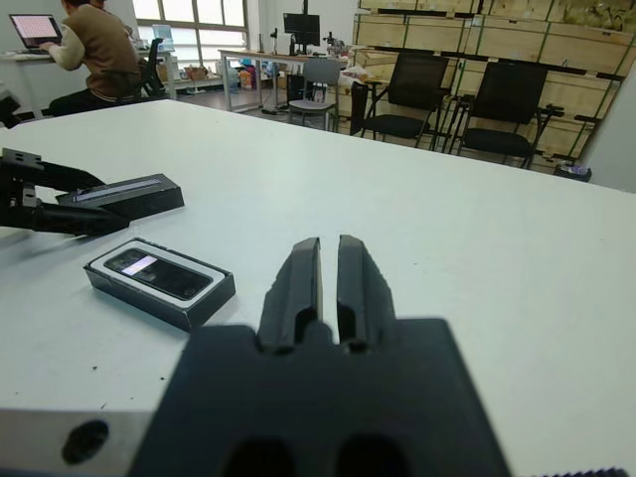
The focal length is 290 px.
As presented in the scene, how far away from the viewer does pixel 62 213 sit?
273mm

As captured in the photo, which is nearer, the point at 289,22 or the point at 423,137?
the point at 423,137

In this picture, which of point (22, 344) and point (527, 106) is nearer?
point (22, 344)

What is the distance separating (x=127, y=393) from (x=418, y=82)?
9.154 ft

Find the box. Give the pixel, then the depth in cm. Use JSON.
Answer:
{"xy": [160, 282], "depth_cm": 21.8}

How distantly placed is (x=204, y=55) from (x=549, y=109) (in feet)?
14.269

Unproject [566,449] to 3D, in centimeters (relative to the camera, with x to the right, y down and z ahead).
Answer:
(13.5, 11.0, 16.2)

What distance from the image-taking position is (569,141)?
86.73 inches

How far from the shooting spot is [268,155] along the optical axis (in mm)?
560

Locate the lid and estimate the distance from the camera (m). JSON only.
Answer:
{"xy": [123, 192], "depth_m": 0.327}

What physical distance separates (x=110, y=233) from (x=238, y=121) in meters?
0.574

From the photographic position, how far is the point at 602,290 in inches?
11.47

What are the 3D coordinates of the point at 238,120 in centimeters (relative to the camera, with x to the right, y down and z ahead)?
(-24.1, -35.9, 78.8)

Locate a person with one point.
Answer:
(93, 45)

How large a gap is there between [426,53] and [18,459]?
3.172 m

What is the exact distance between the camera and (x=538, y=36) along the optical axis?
81.18 inches

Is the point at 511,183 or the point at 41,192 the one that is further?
the point at 511,183

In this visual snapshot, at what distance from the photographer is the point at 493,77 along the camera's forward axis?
84.39 inches

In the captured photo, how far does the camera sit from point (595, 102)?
2035mm

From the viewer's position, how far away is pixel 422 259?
31.1 cm
